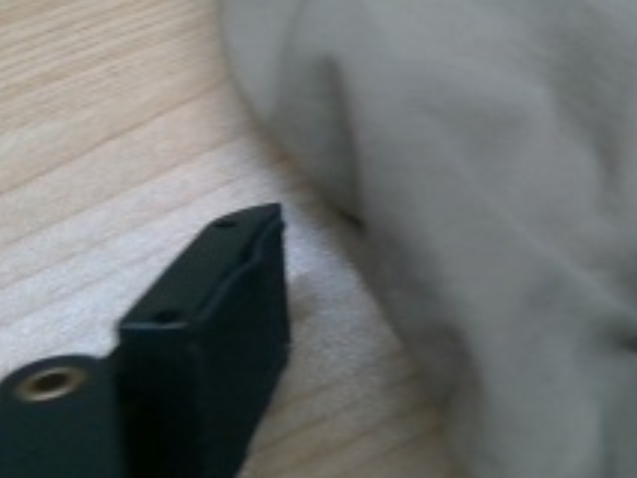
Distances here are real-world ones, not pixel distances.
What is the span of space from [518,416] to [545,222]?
3.2cm

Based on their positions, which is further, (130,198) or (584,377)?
(130,198)

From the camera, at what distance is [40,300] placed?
11.6cm

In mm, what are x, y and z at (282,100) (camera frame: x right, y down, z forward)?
(-6, -23, 109)

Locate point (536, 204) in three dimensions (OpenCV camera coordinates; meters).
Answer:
(0.035, -0.006, 0.100)

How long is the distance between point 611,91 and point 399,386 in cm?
6.5

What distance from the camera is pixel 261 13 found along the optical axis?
0.383 ft

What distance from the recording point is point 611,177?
104mm

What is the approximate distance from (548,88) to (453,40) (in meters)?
0.02

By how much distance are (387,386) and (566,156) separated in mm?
49

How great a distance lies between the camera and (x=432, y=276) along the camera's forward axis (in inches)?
3.64

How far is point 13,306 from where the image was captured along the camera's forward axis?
11.6 centimetres

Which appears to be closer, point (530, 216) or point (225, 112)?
point (530, 216)

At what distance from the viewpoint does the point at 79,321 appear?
114mm

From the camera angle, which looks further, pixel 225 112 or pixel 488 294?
pixel 225 112

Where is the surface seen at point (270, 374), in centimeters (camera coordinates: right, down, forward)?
(-0.6, 2.0, 9.7)

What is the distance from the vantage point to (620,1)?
119 millimetres

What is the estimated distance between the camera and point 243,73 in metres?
0.12

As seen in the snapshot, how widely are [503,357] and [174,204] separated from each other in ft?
0.21

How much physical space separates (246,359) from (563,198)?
57mm

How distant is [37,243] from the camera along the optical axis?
0.12 meters
